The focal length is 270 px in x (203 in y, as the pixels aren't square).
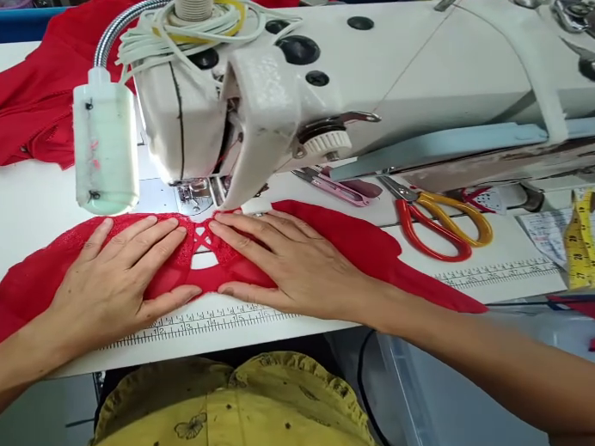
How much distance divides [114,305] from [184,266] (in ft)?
0.264

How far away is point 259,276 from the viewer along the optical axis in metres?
0.285

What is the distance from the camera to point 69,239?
0.688ft

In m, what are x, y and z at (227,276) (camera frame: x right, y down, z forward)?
(-0.068, 0.073, 0.277)

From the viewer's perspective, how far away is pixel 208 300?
0.871 feet

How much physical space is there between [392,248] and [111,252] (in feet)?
0.935

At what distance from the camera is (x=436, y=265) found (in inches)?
14.99

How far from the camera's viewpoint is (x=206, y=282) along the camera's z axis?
0.872 ft

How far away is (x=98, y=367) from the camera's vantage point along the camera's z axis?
0.211 m

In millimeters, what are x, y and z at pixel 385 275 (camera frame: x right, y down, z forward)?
(83, 69, 346)

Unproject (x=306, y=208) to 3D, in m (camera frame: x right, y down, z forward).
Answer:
(0.009, -0.022, 0.323)

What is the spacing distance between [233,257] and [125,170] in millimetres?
201

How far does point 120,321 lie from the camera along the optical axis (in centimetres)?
20.1

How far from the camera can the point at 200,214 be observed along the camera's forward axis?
0.930 ft

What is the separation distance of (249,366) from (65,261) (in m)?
0.304

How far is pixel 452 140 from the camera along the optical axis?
0.460 ft
